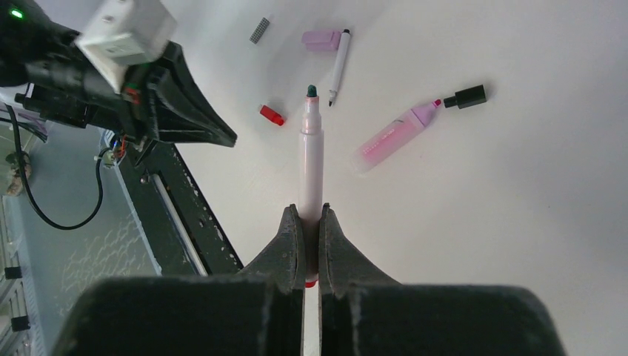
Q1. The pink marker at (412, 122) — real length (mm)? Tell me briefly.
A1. Around 101 mm long.

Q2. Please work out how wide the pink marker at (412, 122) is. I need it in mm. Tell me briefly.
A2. Somewhere near 24 mm.

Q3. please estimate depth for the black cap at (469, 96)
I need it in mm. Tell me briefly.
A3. Roughly 274 mm from the viewpoint.

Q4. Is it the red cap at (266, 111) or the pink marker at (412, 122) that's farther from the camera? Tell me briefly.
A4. The red cap is the more distant one.

